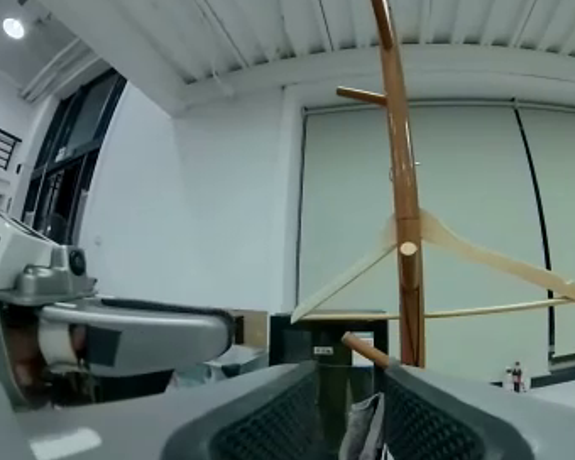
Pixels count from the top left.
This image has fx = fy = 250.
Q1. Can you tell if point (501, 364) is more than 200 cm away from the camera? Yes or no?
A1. No

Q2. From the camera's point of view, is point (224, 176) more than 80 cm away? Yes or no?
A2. Yes

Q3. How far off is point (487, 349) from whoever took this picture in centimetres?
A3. ~115.7 cm

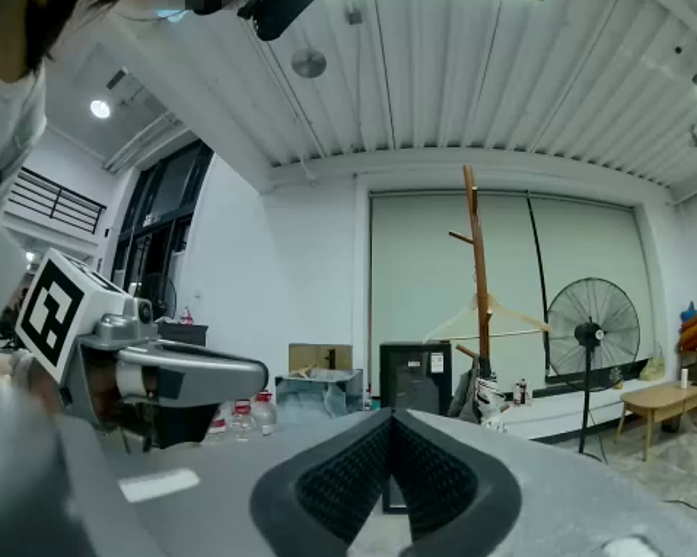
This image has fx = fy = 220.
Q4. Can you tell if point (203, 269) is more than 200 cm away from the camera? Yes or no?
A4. Yes

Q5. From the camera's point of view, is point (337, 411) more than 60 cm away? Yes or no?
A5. Yes

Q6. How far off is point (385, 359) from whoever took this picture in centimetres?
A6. ~107.0 cm

